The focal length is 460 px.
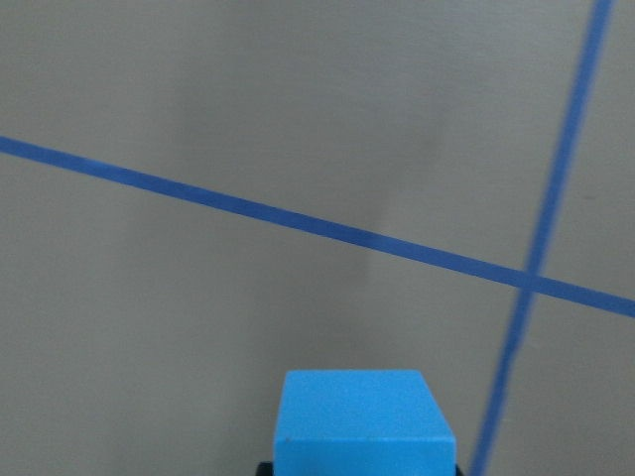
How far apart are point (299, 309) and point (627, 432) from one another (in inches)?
8.54

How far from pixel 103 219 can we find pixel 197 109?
92mm

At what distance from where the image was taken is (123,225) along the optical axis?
0.950 ft

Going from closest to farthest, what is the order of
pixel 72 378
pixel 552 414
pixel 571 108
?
pixel 571 108
pixel 552 414
pixel 72 378

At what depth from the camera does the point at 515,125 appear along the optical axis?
0.265 m

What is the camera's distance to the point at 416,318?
28.2cm

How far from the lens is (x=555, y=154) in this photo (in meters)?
0.264

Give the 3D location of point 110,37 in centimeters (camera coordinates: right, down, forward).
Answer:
(-12.5, -12.1, 27.6)

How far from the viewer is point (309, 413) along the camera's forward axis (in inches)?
5.37

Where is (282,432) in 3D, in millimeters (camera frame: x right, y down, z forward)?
(-10, 55, 127)

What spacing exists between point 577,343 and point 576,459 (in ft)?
0.249

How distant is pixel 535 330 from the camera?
0.911ft

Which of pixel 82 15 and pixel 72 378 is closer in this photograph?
pixel 82 15

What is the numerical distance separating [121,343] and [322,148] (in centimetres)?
18.1

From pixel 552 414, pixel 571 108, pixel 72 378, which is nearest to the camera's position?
pixel 571 108

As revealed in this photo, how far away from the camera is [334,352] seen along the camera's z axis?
28.9 centimetres

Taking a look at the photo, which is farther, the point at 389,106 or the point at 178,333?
the point at 178,333

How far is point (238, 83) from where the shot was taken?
274 millimetres

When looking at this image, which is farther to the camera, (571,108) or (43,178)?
(43,178)

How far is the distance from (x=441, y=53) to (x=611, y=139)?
0.359 ft

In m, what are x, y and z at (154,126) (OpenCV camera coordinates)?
(-0.100, -0.068, 0.281)

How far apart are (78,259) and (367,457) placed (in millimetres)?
243

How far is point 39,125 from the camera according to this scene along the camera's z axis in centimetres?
28.6
